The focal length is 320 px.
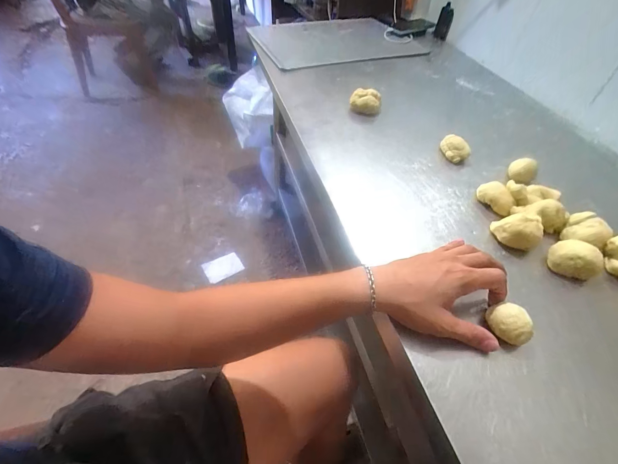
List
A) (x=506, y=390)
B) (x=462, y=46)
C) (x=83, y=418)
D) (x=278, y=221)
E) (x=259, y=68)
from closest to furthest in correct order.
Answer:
1. (x=506, y=390)
2. (x=83, y=418)
3. (x=462, y=46)
4. (x=259, y=68)
5. (x=278, y=221)

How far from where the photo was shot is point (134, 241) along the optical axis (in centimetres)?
130.9

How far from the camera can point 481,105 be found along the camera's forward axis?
71.0cm

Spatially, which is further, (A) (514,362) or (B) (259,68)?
(B) (259,68)

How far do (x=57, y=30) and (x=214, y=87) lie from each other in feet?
3.158

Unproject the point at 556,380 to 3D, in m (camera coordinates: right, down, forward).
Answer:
(0.261, 0.157, 0.335)

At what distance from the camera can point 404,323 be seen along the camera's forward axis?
34.3cm

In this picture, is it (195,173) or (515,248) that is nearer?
(515,248)

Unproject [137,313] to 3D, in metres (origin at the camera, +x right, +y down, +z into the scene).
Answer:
(-0.188, 0.089, 0.347)

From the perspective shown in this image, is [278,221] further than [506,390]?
Yes

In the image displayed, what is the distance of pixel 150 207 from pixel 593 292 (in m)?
1.640

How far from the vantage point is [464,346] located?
0.343 meters

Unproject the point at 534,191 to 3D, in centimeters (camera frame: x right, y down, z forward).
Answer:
(34.3, -6.2, 48.3)

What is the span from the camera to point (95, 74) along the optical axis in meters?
2.009

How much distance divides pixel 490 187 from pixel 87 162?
1934 mm

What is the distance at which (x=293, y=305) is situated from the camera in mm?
368

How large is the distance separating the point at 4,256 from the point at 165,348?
0.558 feet

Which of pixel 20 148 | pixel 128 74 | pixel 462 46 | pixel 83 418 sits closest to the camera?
pixel 83 418

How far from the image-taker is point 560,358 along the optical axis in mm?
354

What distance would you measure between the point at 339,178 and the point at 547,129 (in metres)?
0.441

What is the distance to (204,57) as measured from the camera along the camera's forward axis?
87.04 inches

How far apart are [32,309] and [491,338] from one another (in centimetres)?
41.5

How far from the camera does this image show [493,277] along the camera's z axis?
1.121 feet
